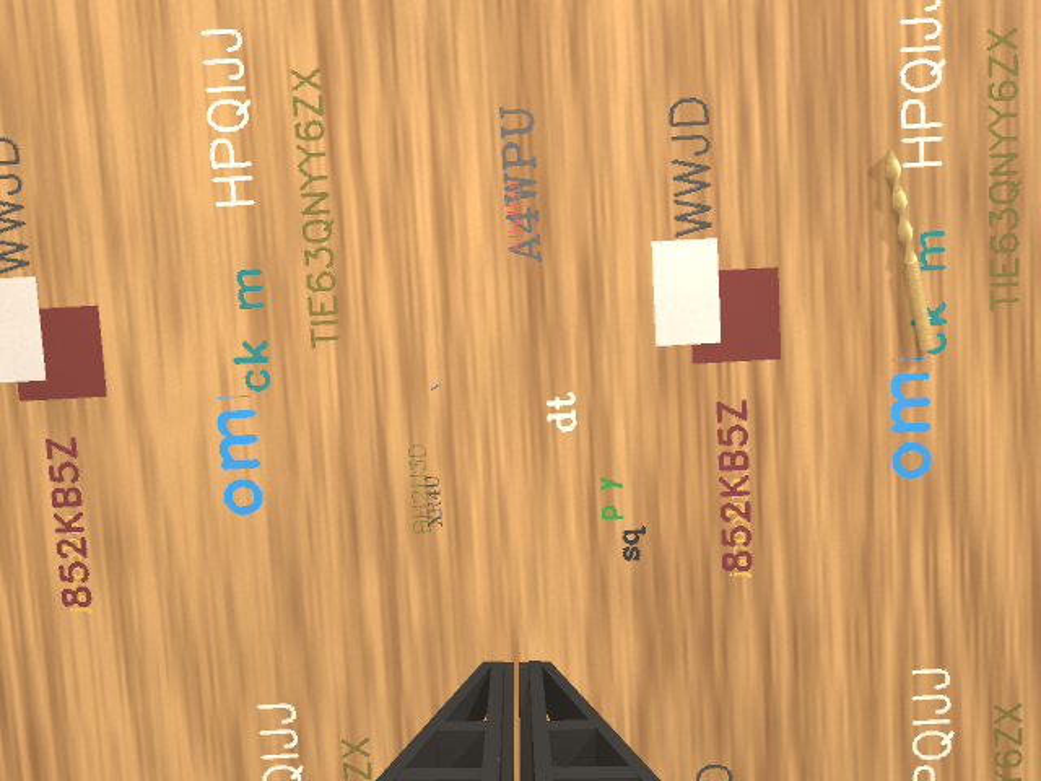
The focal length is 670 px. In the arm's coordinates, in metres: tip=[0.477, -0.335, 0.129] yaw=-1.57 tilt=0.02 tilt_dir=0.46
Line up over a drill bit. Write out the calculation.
Drill bit: at (910, 257)
Going straight down, the gripper lands at: (518, 574)
Gap right in the image ≈ 0.106 m
Gap up in the image ≈ 0.088 m
Image right, in the arm's axes = (cos(yaw), sin(yaw)) = (cos(-1.57), sin(-1.57)) = (0.001, -1.000)
Image up, in the arm's axes = (-sin(yaw), cos(yaw)) = (1.000, 0.001)
Move = gap right × image right + gap up × image up = 0.106 × (0.001, -1.000) + 0.088 × (1.000, 0.001) = (0.088, -0.106) m
Goal = tip + move = (0.477, -0.335) + (0.088, -0.106) = (0.565, -0.441) m
Length of the move = √(0.088² + (-0.106)²) = 0.138 m
Lined up already (within 0.02 m)? 0.138 ≥ 0.02, so no
